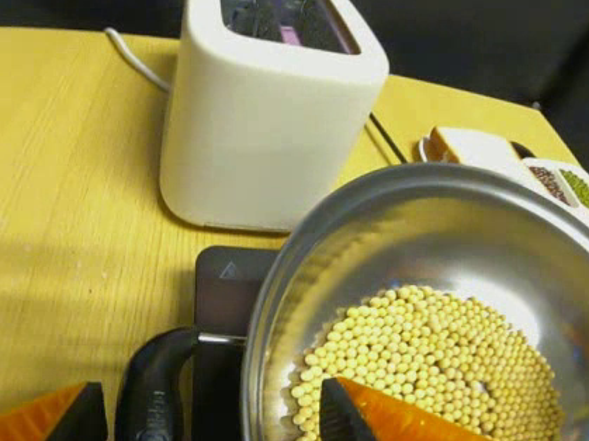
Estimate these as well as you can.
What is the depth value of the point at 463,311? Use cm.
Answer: 27.3
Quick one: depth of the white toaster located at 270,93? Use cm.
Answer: 23.3
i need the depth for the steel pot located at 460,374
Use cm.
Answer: 24.4
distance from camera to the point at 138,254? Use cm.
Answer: 30.9
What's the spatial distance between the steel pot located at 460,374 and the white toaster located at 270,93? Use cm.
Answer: 21.3
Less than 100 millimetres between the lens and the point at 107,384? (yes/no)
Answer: No.
